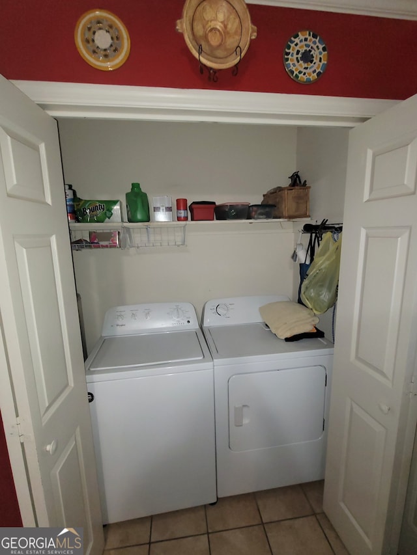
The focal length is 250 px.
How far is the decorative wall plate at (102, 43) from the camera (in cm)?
89.6
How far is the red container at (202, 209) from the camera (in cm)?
177.1
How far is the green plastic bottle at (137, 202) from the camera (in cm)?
170.3
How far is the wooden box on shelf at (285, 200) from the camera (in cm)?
178.9
